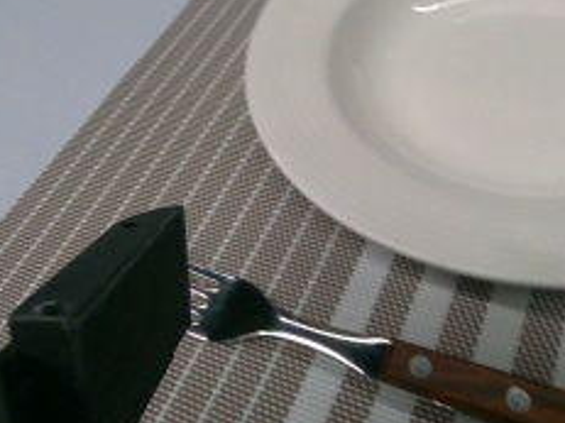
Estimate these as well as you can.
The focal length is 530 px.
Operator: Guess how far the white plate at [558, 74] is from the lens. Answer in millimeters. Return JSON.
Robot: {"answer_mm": 201}
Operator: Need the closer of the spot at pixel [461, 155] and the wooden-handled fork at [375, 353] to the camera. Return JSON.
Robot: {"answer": "wooden-handled fork at [375, 353]"}
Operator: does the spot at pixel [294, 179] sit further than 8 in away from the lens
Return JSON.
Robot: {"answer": false}
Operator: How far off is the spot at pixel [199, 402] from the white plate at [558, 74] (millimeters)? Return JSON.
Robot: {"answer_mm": 180}
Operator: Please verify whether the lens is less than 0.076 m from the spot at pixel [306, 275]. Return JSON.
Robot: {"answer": false}
